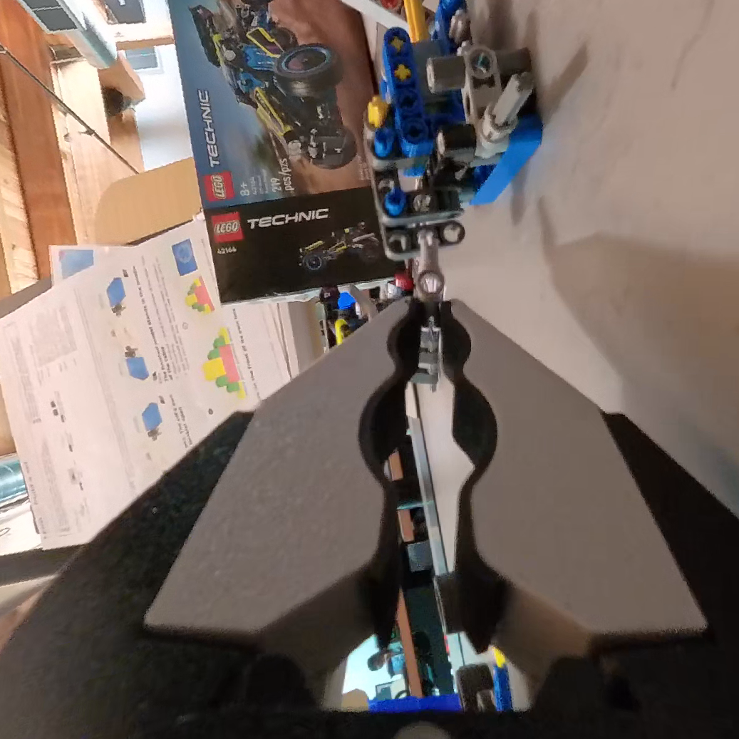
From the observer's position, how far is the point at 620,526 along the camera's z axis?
7.4cm

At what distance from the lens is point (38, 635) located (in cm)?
6.8

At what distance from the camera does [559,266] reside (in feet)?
0.452

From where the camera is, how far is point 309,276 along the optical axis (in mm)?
432

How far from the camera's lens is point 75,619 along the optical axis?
6.9 centimetres

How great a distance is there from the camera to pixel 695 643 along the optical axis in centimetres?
6.0

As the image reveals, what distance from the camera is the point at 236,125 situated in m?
0.433

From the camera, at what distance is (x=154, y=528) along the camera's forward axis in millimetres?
80
